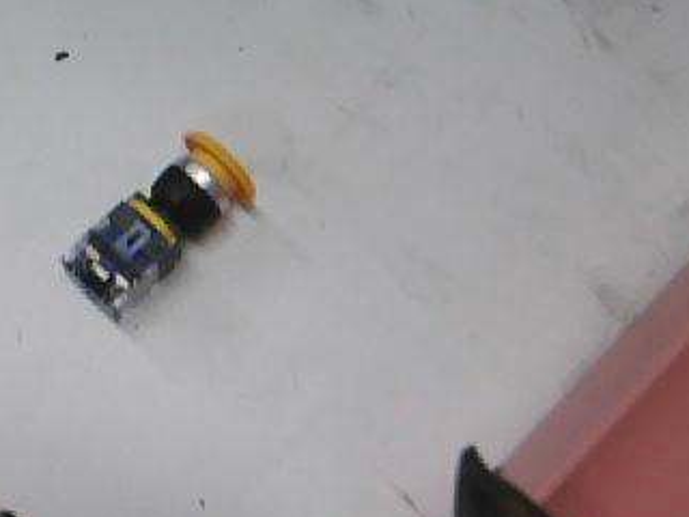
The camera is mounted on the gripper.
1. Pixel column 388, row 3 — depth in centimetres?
46.6 centimeters
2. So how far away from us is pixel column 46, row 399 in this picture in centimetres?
40.6 centimeters
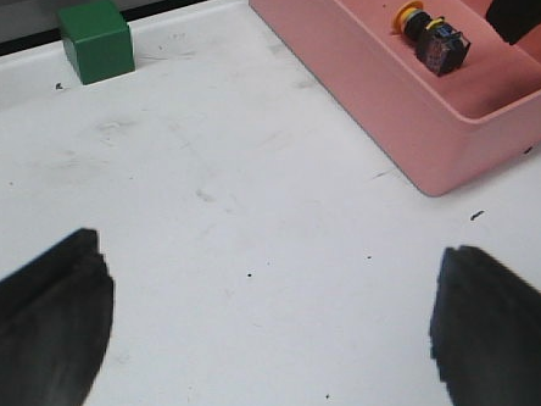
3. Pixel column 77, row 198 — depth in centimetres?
45.6 centimeters
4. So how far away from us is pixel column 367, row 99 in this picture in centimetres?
48.7 centimeters
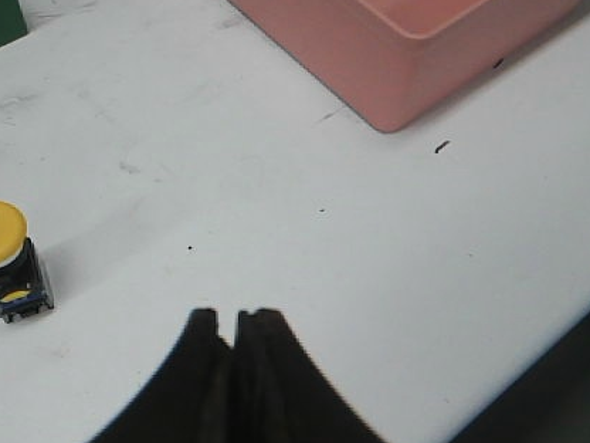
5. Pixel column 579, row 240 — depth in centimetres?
45.4 centimeters
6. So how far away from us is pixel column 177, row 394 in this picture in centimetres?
9.0 centimeters
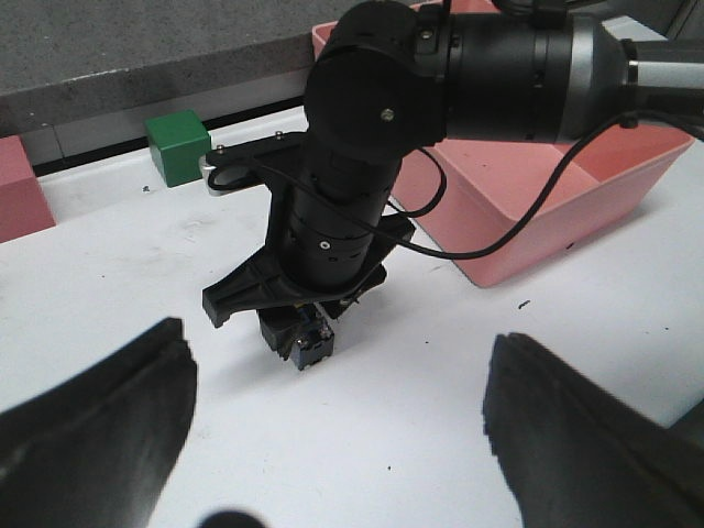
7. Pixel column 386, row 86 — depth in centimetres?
22.6 centimeters
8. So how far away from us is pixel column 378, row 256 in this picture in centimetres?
37.0 centimeters
